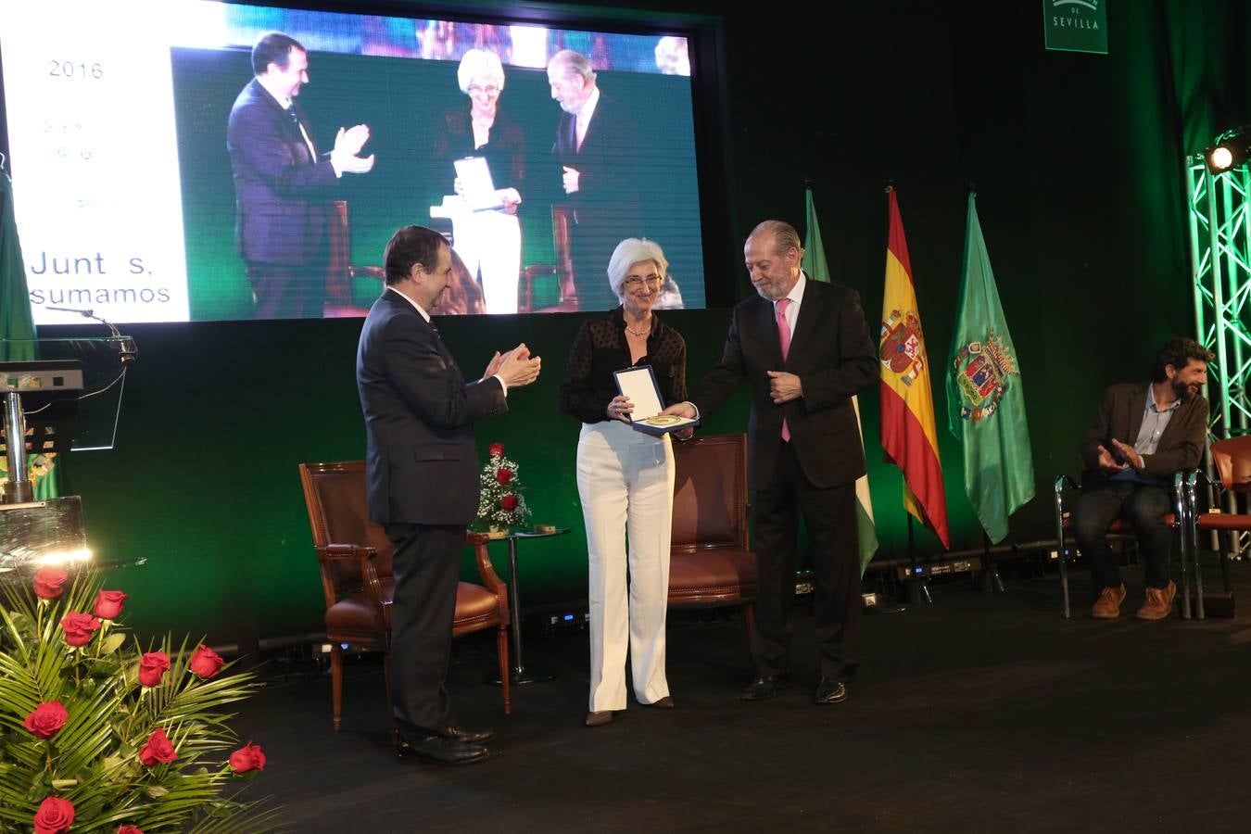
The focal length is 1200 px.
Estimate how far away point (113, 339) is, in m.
3.662
